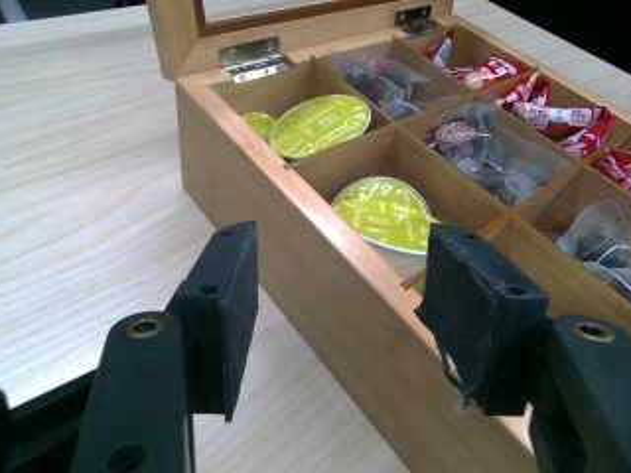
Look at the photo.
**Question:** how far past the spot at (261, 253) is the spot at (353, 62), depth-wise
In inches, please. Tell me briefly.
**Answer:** About 1.7 inches further away.

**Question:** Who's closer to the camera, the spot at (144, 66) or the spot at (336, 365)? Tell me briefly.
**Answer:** The spot at (336, 365), I think.

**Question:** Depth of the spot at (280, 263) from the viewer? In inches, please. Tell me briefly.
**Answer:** Around 7.8 inches.

